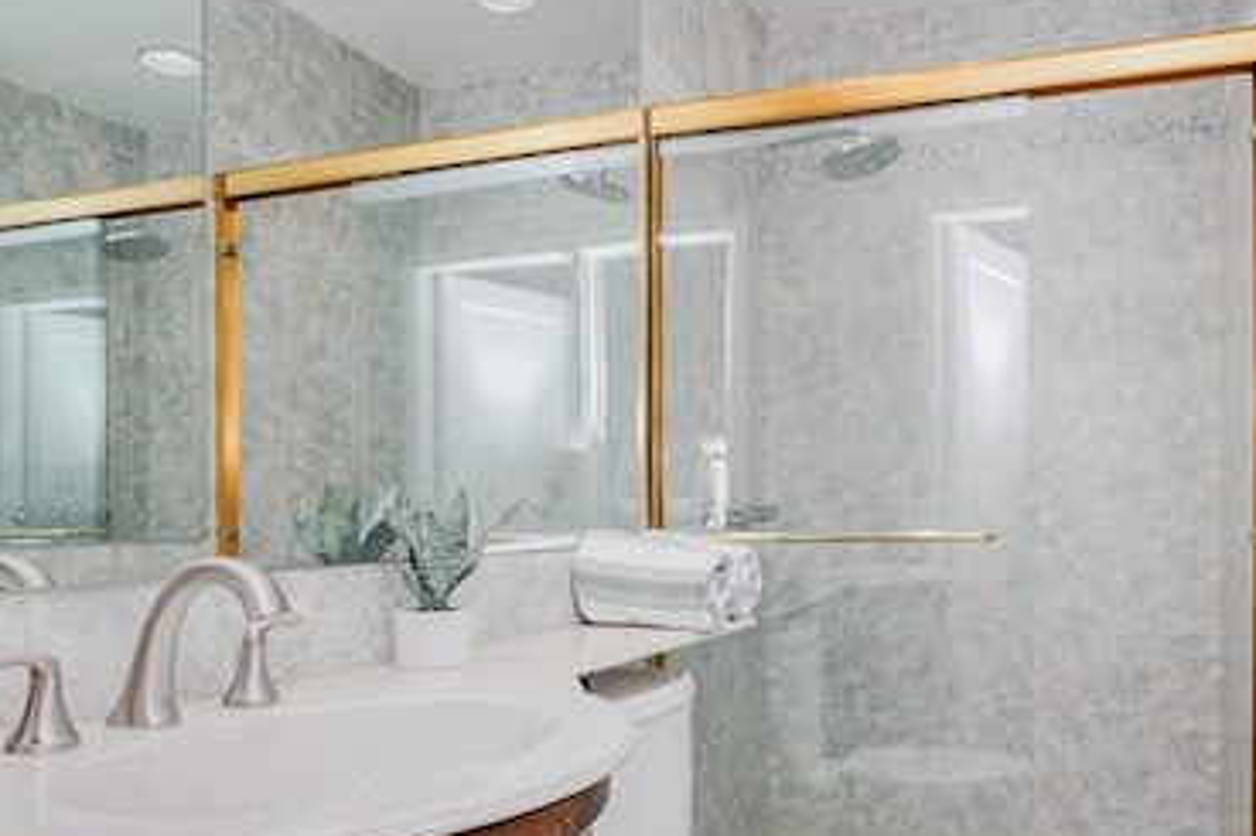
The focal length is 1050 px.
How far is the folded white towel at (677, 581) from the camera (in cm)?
188.9
